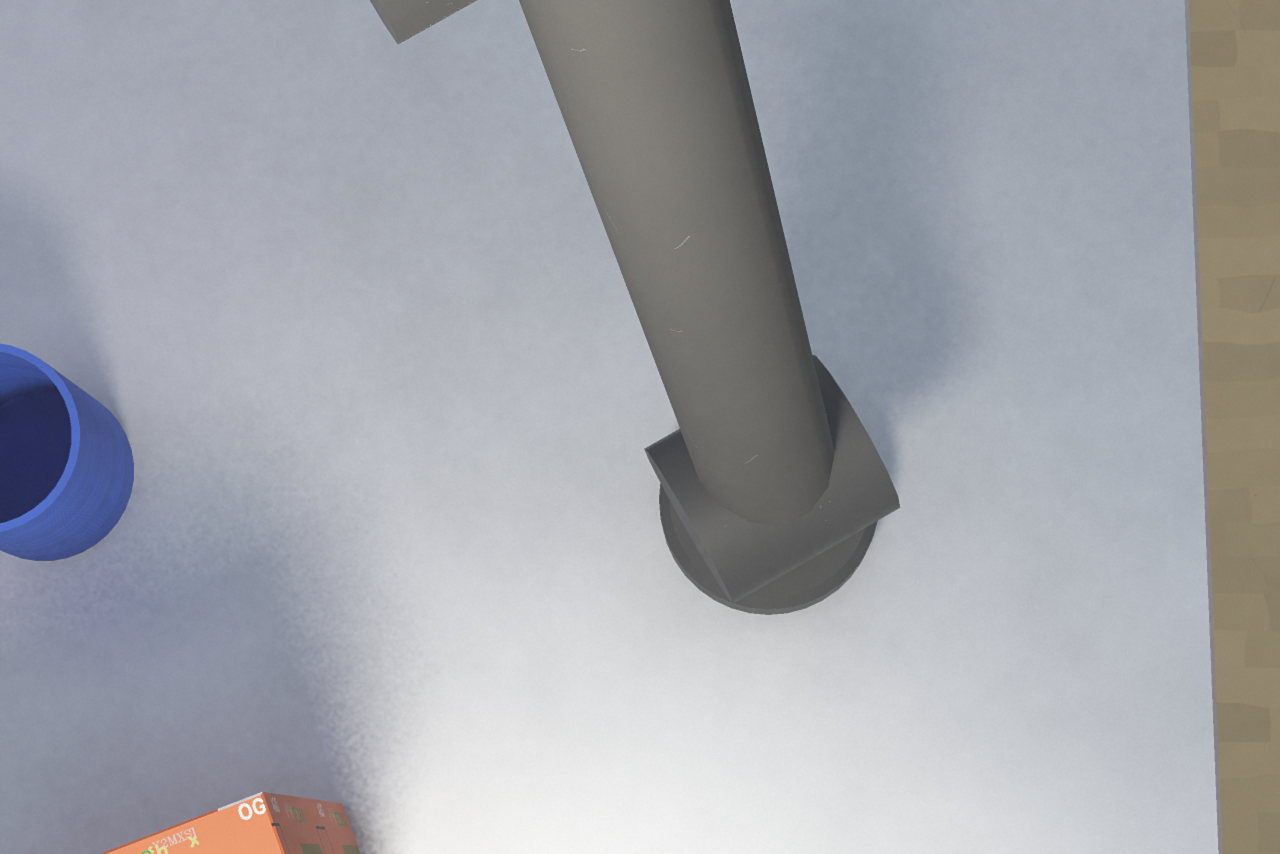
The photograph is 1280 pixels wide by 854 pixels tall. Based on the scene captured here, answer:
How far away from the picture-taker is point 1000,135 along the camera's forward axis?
1.24 metres

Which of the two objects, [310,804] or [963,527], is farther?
[963,527]

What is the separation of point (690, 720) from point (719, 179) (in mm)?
435

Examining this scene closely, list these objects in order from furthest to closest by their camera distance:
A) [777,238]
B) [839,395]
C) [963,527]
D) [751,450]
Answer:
[963,527]
[839,395]
[751,450]
[777,238]

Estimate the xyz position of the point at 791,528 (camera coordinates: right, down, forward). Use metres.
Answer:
(0.053, 0.036, 1.099)

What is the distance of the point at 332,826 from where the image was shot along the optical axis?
1.15m

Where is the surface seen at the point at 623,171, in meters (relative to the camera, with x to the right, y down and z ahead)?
(-0.004, -0.066, 0.801)

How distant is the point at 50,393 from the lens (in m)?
1.23

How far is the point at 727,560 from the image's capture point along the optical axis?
1.10 metres

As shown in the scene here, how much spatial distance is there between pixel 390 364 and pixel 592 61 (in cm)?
50.9

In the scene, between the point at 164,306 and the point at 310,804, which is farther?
the point at 164,306

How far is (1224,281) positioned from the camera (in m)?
2.15

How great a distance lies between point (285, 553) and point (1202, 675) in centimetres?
36.1

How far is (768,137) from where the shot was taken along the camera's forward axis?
1.24 m

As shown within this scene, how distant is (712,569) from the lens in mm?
1128

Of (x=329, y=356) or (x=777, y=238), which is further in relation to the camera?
(x=329, y=356)

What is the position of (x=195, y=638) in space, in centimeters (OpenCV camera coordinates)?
(-17.4, 8.3, 122.1)

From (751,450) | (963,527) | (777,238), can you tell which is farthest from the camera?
(963,527)

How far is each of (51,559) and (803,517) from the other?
31.5cm

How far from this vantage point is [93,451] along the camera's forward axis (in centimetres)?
115.1

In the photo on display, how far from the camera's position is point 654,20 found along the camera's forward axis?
0.72 m

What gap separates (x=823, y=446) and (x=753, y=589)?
0.08 metres

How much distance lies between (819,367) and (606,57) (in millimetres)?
388
